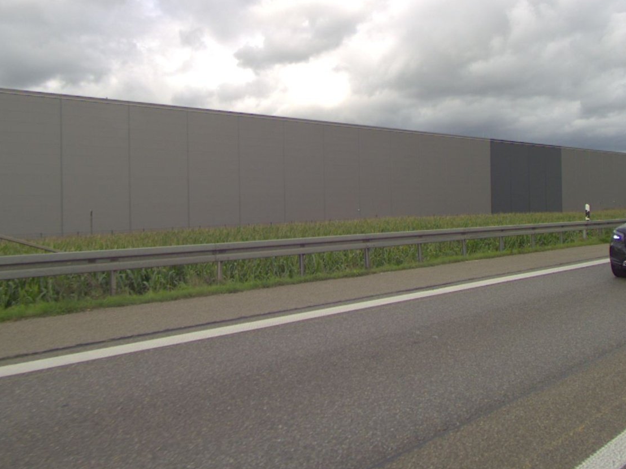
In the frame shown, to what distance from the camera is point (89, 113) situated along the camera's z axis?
57293mm

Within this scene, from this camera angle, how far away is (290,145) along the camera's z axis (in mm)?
75759

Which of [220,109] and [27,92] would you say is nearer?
[27,92]

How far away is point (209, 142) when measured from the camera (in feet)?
220

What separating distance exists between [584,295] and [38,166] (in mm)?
55807

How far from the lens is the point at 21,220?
53.4m

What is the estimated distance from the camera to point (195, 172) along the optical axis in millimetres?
66270

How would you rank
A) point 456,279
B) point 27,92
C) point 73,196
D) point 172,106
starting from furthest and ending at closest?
point 172,106 → point 73,196 → point 27,92 → point 456,279

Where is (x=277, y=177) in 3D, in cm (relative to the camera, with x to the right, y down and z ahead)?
(-486, -738, 7430)

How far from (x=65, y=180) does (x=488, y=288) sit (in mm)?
55013

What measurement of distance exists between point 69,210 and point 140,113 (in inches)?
515

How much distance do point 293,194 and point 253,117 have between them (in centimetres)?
1174

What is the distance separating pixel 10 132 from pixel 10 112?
188cm

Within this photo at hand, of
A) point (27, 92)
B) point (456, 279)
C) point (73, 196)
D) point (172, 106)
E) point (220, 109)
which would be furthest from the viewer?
point (220, 109)

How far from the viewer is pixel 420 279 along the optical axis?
10.4 m

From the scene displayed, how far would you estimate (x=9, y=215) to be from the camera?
52662 millimetres

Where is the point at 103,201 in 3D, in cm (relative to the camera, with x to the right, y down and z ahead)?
(-2250, -338, 5883)

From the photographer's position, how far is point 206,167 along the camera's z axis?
2638 inches

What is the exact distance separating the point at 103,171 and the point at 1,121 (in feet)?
35.8

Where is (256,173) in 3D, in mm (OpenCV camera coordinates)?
(-7370, -7667, 72181)

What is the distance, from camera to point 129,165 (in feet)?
199

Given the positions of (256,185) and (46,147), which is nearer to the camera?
(46,147)
